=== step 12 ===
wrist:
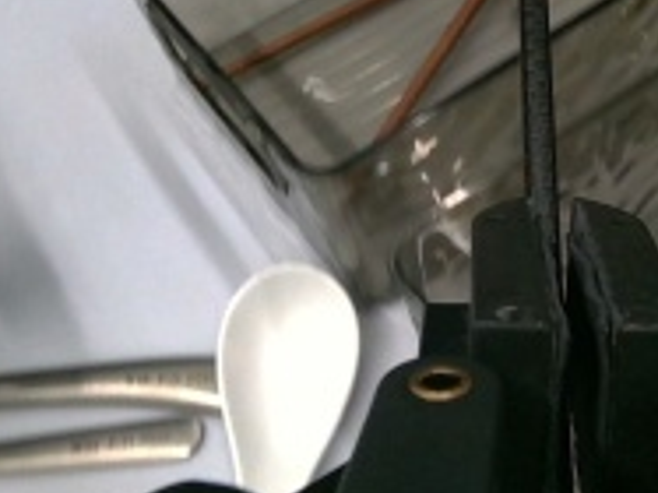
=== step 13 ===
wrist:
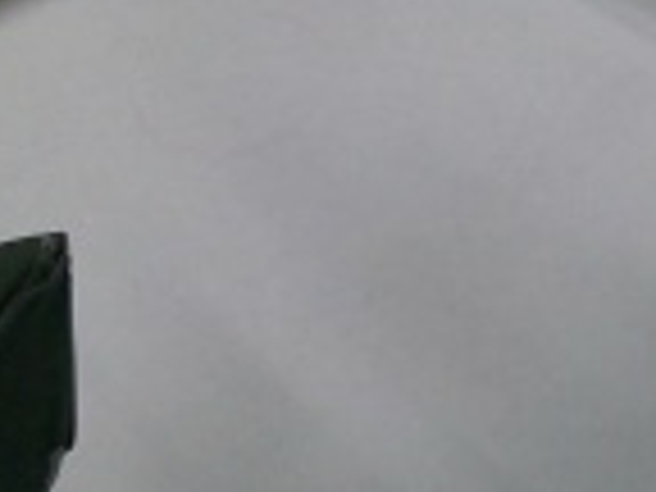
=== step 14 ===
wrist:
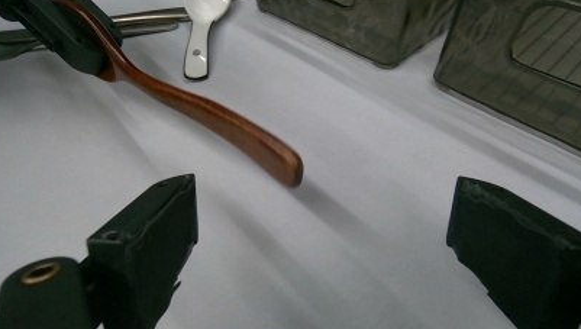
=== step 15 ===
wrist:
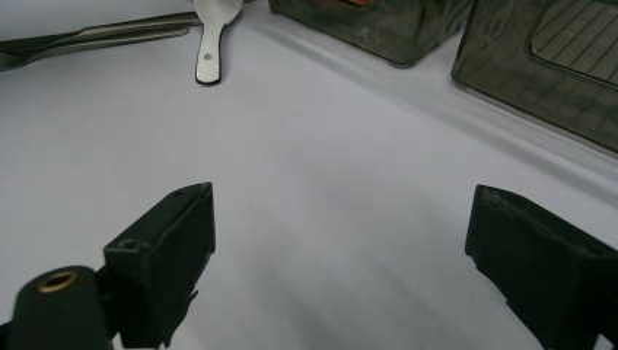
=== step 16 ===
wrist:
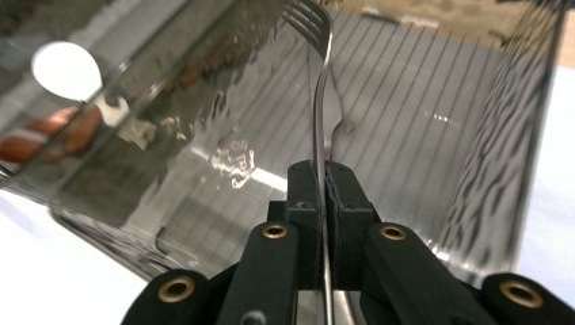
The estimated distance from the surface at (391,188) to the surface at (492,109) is 7.7 cm.
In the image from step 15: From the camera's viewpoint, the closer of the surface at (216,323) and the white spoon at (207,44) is the surface at (216,323).
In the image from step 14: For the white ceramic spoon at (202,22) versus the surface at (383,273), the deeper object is the white ceramic spoon at (202,22).
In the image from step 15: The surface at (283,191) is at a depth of 15.7 cm.
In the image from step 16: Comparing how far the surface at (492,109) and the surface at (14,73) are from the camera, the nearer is the surface at (492,109).
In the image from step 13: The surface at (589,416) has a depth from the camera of 14.1 cm.
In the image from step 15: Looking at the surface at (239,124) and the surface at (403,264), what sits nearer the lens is the surface at (403,264).
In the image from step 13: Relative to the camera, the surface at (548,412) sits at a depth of 14.2 cm.
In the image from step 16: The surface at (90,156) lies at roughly 14.6 cm from the camera.
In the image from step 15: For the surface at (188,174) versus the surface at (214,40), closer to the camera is the surface at (188,174).
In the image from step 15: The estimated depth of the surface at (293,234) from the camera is 14.2 cm.
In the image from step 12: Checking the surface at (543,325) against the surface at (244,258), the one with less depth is the surface at (543,325).
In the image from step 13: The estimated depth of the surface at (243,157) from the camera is 17.5 cm.
